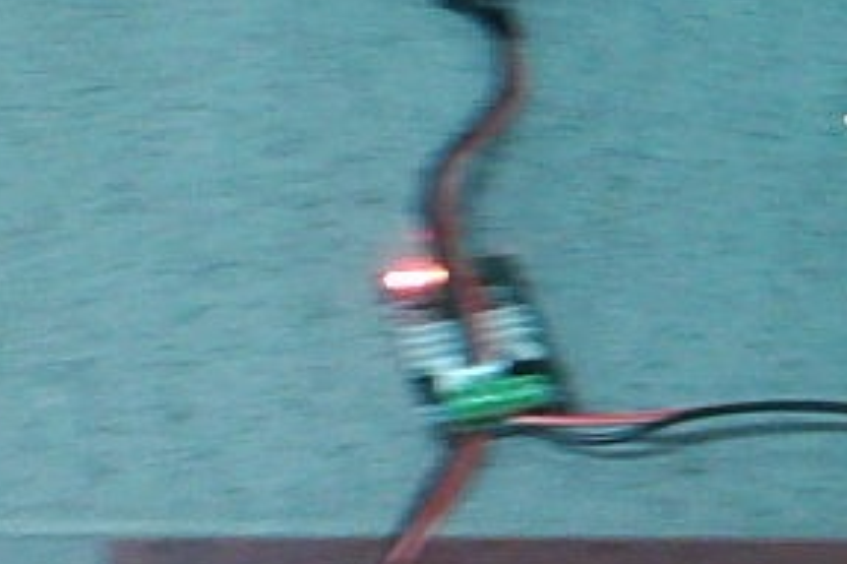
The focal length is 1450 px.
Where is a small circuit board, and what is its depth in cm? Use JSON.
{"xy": [517, 379], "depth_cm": 32.4}
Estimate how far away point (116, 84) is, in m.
0.396
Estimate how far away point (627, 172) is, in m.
0.381
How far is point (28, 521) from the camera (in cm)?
31.7
